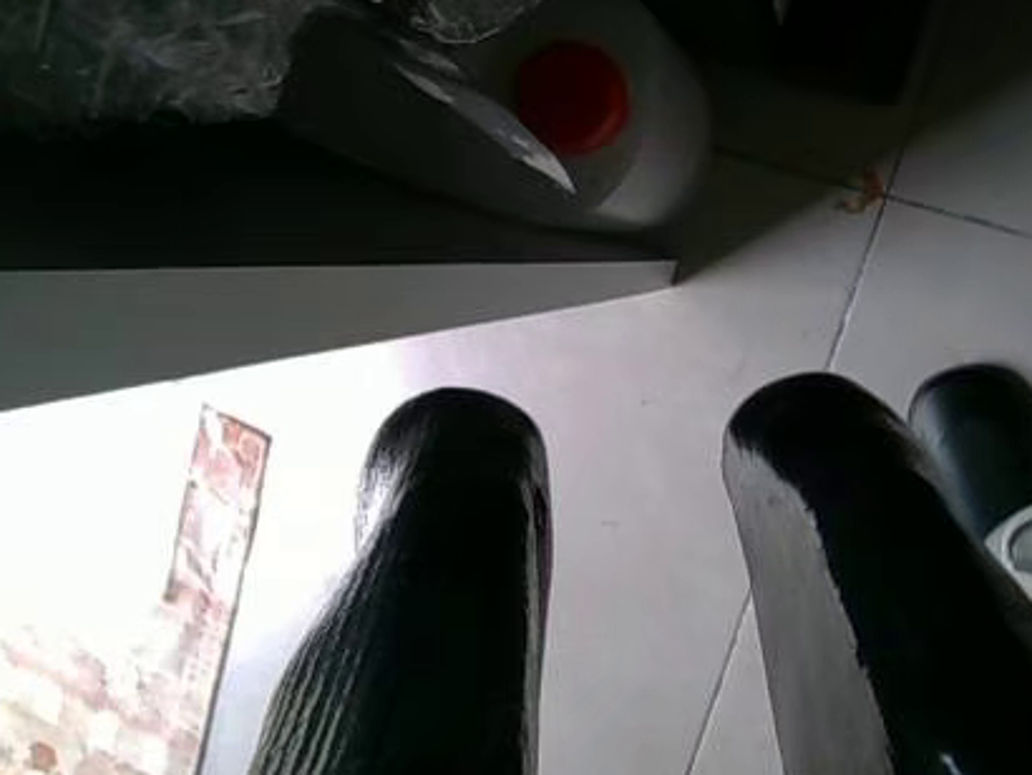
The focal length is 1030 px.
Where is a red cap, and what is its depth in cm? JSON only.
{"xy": [562, 99], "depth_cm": 39.5}
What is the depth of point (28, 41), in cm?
10.4
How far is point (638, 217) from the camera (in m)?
0.514
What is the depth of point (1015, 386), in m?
0.596
